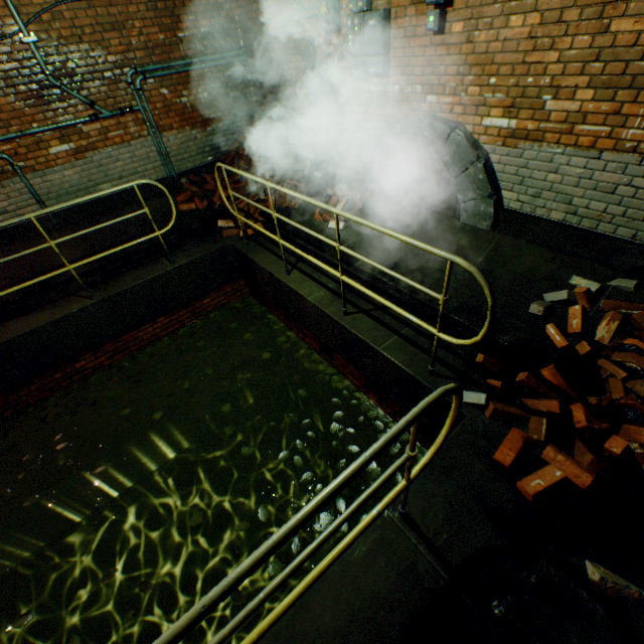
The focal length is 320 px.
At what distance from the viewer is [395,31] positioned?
12.9 feet

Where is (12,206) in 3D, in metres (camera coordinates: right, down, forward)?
(-5.20, -1.93, 5.41)

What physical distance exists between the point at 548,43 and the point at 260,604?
4623 millimetres

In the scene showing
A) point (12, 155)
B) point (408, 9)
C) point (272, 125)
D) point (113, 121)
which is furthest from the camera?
point (272, 125)

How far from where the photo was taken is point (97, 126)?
5582 mm

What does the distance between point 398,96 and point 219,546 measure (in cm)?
864

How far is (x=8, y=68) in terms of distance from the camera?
15.4 ft

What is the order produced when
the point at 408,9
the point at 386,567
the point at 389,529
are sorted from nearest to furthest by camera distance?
the point at 386,567, the point at 389,529, the point at 408,9

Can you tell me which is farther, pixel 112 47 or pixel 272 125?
pixel 272 125

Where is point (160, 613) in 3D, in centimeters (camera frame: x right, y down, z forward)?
(-301, 544, 601)

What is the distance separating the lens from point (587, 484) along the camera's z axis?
223 cm

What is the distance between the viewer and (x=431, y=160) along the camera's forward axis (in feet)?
13.8

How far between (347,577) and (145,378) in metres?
5.25

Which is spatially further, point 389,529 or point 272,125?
point 272,125

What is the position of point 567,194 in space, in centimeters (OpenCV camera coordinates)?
(258, -134, 338)

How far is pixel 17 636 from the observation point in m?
5.77

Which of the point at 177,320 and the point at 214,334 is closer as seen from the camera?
the point at 177,320

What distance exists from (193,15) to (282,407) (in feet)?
26.7

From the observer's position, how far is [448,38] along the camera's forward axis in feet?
11.6

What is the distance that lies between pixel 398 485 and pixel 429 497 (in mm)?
634

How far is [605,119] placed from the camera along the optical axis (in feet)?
9.45

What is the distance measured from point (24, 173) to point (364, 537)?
7.21 metres

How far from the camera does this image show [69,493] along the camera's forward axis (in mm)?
6148
